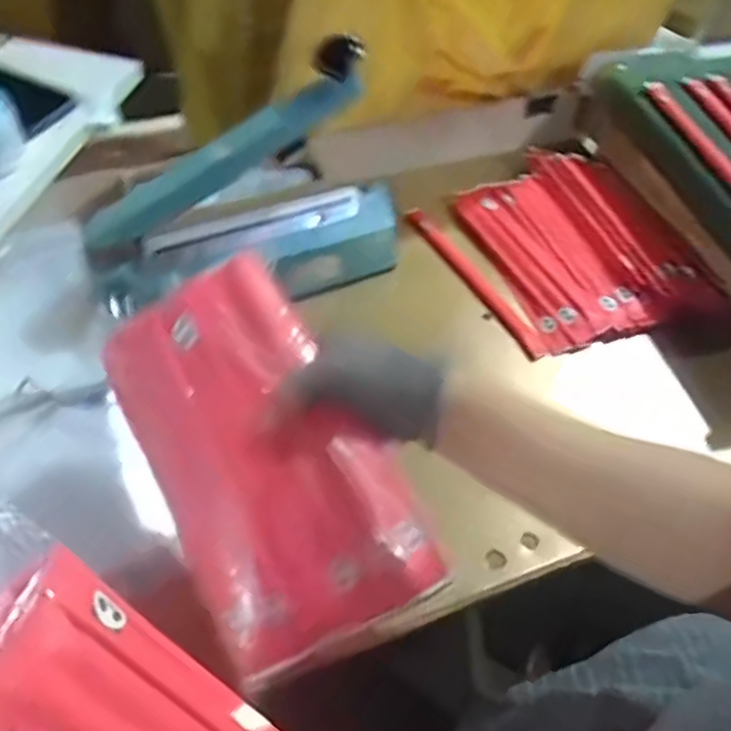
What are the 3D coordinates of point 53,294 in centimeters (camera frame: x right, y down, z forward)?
(-28.6, -6.5, 58.9)

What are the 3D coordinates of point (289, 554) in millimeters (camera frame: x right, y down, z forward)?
(-45, 112, 380)

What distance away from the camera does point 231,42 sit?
1.124m

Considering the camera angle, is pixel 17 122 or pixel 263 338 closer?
pixel 263 338

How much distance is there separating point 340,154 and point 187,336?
1.552ft

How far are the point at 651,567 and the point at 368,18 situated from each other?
0.592 metres

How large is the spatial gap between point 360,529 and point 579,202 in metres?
0.517

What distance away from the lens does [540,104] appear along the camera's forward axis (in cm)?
77.5

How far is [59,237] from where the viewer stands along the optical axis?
0.608 m

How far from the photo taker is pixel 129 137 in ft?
2.098

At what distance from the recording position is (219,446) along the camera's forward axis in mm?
388

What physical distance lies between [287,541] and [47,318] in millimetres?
345

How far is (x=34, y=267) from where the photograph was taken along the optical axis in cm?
59.6

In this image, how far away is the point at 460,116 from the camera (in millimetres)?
762

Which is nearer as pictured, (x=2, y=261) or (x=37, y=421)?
(x=37, y=421)

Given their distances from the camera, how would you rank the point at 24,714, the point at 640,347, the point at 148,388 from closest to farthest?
the point at 24,714 < the point at 148,388 < the point at 640,347

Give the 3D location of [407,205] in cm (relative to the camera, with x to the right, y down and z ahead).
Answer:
(5.6, -21.3, 85.9)

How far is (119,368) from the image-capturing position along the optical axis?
1.374 ft

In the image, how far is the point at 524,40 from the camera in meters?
0.695

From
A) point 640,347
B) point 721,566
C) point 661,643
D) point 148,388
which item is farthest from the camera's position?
point 640,347

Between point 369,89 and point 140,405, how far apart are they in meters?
0.514

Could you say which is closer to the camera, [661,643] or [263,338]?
[263,338]

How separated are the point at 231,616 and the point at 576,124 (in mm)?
715
